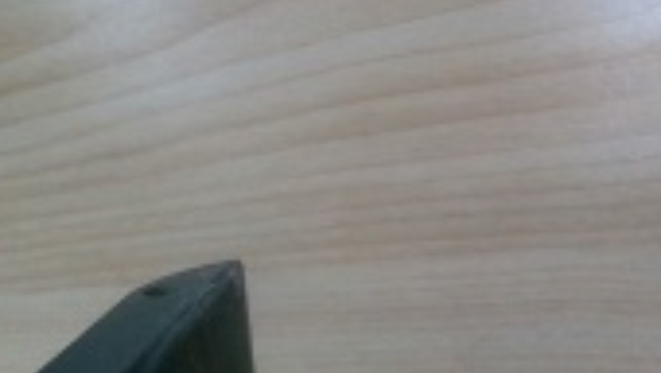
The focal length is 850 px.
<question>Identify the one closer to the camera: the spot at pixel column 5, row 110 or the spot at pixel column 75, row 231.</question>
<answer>the spot at pixel column 75, row 231</answer>
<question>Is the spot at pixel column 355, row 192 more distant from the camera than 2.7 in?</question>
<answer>yes</answer>
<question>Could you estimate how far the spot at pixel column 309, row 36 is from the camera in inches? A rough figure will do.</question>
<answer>8 in</answer>
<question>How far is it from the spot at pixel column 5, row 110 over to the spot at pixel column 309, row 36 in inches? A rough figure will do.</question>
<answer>3 in</answer>
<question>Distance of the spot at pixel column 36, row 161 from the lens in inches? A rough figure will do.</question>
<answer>8 in</answer>
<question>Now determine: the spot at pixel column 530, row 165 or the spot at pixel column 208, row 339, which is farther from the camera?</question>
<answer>the spot at pixel column 530, row 165</answer>
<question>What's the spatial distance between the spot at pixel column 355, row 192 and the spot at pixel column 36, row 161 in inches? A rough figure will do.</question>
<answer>3 in</answer>
